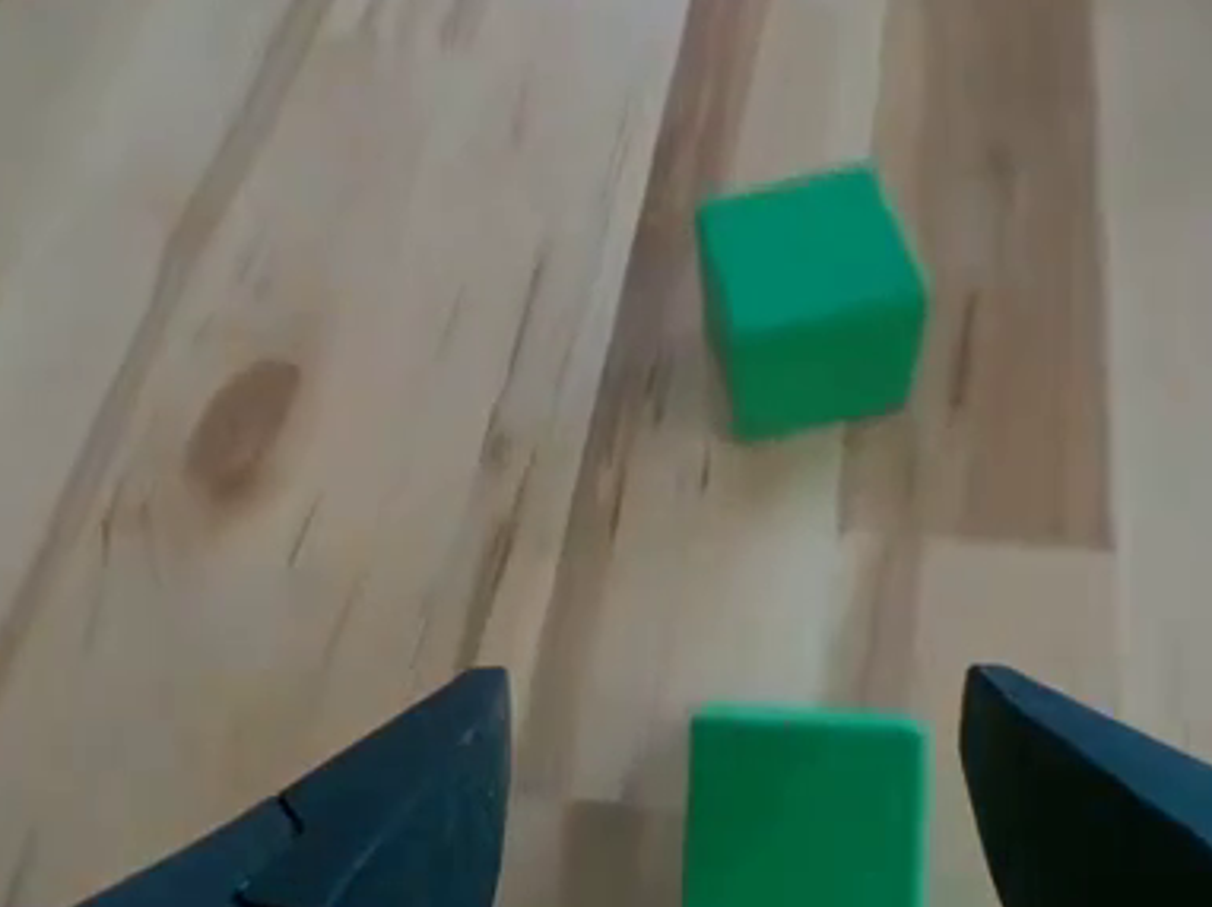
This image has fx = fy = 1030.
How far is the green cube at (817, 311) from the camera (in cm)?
16.6
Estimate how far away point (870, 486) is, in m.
0.172
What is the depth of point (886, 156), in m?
0.207
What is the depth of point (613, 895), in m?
0.146
